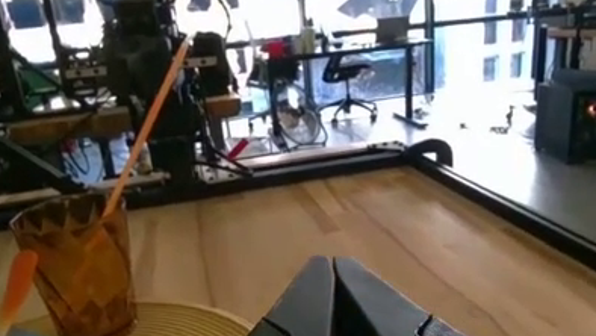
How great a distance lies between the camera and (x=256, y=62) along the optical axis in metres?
4.007

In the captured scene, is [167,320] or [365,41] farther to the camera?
[365,41]

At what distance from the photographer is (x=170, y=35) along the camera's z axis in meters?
0.583

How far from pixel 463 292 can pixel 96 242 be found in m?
0.313

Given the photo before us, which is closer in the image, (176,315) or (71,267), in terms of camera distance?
(71,267)

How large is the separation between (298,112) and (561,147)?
1.957m

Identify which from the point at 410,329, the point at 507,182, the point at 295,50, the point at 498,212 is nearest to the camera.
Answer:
the point at 410,329

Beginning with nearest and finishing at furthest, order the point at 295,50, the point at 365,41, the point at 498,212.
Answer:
the point at 498,212
the point at 295,50
the point at 365,41

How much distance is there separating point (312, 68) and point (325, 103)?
339 mm

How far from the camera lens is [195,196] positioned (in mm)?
751

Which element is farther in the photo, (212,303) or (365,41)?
(365,41)

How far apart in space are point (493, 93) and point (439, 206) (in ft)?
14.642

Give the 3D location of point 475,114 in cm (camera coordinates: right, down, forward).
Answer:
(152.4, -45.7, 429.8)

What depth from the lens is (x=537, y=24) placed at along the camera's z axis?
3890 millimetres

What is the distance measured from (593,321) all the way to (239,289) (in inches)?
11.95

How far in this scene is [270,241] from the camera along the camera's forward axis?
578 millimetres

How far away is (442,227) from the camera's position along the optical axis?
572 millimetres

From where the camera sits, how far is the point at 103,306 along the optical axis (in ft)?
1.276

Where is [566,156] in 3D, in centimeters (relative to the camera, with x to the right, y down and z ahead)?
(169.4, -7.0, 313.9)

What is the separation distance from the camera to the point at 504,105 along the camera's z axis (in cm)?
439.9

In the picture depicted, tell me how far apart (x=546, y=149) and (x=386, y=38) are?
1722mm

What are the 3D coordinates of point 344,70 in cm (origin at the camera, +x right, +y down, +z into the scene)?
(40.1, -84.6, 439.3)

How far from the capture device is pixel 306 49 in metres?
4.121
